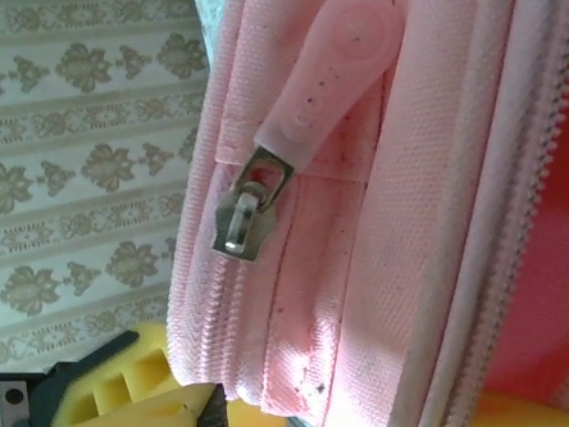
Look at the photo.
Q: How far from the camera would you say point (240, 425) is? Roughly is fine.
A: 129mm
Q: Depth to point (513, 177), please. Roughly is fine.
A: 62mm
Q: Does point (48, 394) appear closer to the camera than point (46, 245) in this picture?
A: yes
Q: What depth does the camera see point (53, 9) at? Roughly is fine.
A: 694mm
